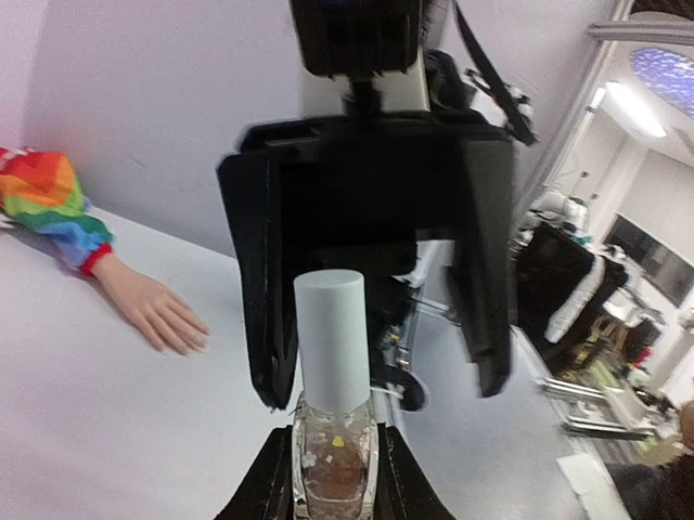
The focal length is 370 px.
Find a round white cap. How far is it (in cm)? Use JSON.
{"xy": [331, 306], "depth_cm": 7.6}
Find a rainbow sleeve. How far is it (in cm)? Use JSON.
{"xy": [41, 197], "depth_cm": 46.8}
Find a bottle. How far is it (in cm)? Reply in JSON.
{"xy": [336, 430], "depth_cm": 7.5}
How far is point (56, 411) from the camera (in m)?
0.289
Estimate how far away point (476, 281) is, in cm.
9.8
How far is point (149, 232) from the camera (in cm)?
64.1
